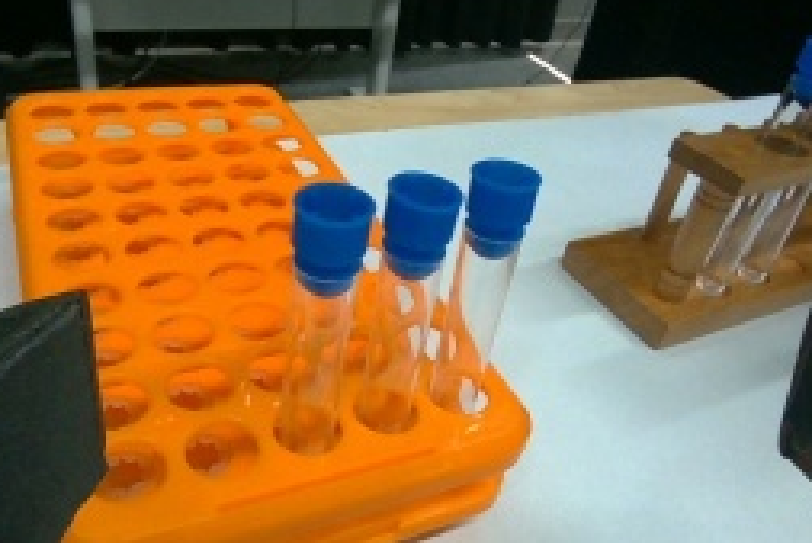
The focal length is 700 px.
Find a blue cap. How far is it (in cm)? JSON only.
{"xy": [335, 207], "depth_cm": 14.1}
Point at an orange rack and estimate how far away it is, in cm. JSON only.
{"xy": [162, 171], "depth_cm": 27.2}
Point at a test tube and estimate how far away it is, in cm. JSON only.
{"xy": [505, 181], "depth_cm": 15.7}
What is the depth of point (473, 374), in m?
0.188
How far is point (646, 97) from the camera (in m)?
0.618
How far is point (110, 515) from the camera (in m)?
0.153
